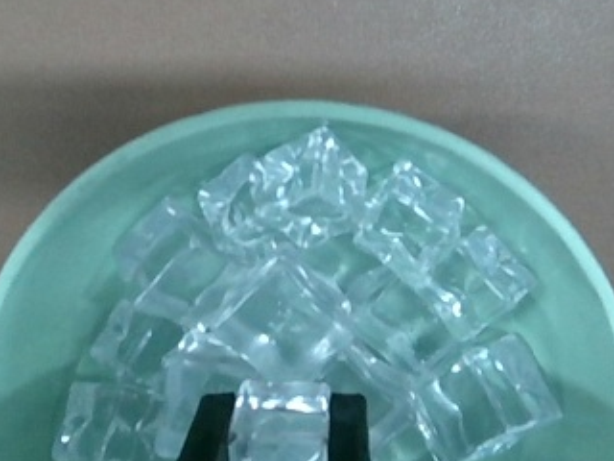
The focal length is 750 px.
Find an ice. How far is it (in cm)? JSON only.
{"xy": [490, 398], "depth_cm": 16.9}
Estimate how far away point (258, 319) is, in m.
0.171
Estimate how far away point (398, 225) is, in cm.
16.6
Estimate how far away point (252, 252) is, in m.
0.171
